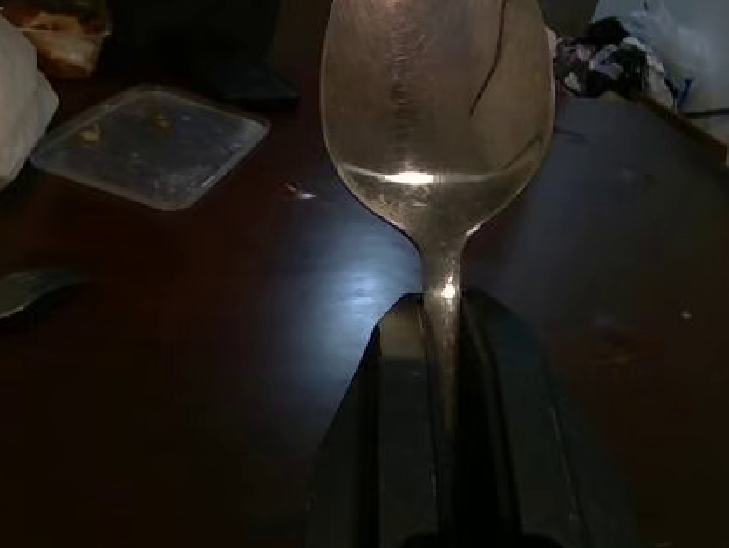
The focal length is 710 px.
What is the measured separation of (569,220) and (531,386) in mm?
453

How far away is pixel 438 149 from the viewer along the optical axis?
12.3cm

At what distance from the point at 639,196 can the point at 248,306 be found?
1.204 ft

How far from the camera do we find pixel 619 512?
2.82 inches

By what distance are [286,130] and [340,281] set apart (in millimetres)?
198

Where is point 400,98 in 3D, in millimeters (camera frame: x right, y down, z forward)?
(6, -31, 123)

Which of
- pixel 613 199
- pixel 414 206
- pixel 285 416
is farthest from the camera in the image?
pixel 613 199

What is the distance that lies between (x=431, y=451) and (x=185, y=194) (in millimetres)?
388

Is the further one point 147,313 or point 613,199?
point 613,199

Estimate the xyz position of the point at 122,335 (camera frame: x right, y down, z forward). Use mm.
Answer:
(-110, 28, 325)

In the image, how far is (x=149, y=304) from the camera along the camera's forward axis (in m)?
0.347

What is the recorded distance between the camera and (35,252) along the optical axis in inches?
14.21

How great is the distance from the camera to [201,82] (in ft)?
1.890

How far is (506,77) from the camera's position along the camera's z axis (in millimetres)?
124

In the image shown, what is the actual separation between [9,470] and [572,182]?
1.506ft

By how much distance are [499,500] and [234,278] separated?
0.320m

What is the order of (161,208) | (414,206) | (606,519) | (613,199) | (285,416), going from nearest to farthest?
(606,519)
(414,206)
(285,416)
(161,208)
(613,199)

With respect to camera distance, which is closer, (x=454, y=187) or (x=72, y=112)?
(x=454, y=187)

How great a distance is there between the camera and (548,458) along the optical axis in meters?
0.074

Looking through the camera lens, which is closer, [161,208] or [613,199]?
[161,208]

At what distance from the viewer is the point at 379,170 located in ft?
0.407

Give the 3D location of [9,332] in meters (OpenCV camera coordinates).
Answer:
(-0.157, 0.026, 0.313)

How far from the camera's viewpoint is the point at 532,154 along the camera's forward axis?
12.4cm
